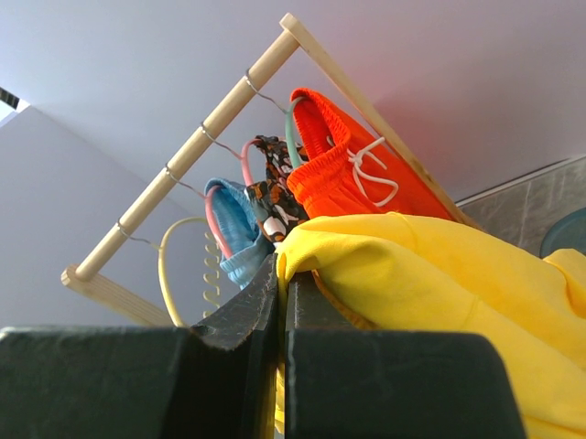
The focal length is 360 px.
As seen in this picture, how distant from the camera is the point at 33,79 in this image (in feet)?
2.821

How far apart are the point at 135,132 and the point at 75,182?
7.71 inches

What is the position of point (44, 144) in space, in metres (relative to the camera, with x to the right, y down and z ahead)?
(-0.637, -0.184, 0.885)

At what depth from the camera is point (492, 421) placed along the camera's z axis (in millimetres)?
29

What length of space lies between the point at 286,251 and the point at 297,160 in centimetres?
34.0

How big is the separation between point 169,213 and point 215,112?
25.62 inches

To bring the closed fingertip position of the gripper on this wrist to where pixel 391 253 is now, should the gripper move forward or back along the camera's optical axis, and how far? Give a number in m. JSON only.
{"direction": "back", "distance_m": 0.027}

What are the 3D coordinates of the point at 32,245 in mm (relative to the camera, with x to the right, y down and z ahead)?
(-593, 62, 787)

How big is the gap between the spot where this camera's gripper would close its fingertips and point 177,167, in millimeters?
426

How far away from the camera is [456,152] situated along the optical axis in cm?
77.7

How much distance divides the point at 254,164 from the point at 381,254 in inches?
23.62

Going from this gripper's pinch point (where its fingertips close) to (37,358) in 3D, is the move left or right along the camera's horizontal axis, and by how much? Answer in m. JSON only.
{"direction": "left", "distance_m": 0.018}

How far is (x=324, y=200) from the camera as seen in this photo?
422 mm

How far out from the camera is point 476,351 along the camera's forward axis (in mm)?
33

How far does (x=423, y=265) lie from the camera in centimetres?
12.8

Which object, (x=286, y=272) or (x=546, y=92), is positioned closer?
(x=286, y=272)

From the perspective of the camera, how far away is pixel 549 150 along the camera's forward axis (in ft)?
2.387

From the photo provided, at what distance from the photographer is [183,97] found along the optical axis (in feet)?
2.635

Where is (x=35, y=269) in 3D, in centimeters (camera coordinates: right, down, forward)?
(-57.8, 11.3, 77.5)

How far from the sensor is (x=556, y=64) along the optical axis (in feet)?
1.992

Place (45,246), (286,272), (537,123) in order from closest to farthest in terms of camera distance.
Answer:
(286,272) < (537,123) < (45,246)

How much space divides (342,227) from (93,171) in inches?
38.98

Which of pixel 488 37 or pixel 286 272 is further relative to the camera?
pixel 488 37

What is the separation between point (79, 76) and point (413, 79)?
742 millimetres

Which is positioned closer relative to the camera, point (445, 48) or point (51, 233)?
point (445, 48)

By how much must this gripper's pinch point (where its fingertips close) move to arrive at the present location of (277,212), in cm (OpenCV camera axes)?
(-2.3, -2.5, 31.1)

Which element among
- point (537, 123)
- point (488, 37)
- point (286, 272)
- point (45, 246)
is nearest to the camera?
point (286, 272)
